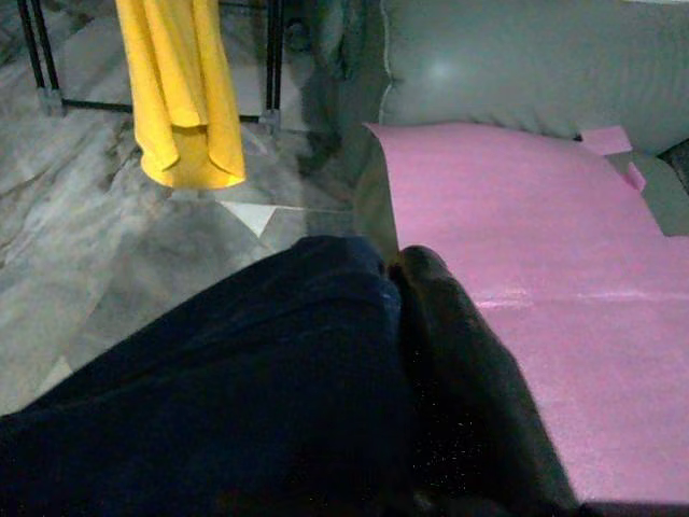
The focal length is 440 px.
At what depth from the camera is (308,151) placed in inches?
45.30

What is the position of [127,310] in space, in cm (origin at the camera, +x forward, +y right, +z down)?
(83.7, -41.3, 10.9)

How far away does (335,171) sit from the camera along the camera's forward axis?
111.6 cm

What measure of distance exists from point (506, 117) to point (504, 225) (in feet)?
0.620

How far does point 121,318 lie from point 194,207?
0.975 feet

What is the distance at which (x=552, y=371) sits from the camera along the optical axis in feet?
1.353

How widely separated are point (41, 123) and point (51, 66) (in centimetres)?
14.2

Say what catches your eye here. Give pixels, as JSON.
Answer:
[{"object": "navy cloth", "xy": [216, 420]}]

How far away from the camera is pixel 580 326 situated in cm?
44.3

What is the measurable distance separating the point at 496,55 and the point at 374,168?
0.211 m

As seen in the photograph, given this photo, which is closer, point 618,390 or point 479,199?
point 618,390

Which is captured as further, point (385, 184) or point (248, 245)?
point (248, 245)

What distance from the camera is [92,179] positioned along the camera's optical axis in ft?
3.328

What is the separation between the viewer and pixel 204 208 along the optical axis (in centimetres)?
100.2

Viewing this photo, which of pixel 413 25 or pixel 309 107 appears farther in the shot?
pixel 309 107

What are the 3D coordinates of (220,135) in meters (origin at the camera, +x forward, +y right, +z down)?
(0.748, -0.211, -0.202)

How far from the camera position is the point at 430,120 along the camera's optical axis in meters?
0.580

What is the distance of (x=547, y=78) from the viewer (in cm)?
58.6
